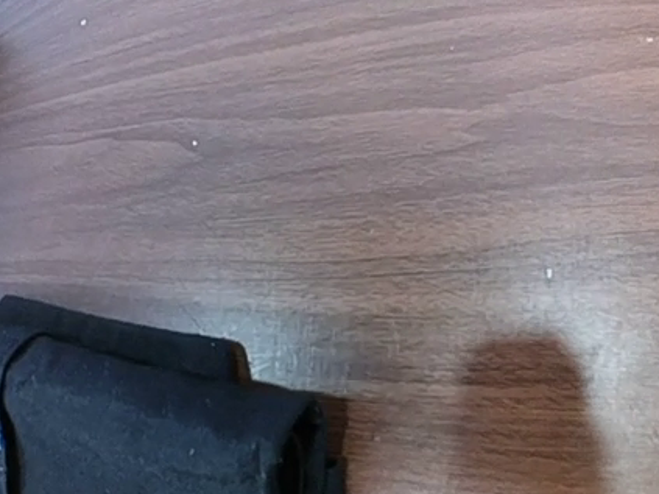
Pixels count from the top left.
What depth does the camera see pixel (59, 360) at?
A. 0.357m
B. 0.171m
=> B. 0.171m
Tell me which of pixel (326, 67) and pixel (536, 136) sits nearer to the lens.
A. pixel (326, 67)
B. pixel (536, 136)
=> B. pixel (536, 136)
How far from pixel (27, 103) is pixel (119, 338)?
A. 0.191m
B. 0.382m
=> A. 0.191m
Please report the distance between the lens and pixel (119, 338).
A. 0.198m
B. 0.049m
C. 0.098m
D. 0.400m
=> A. 0.198m
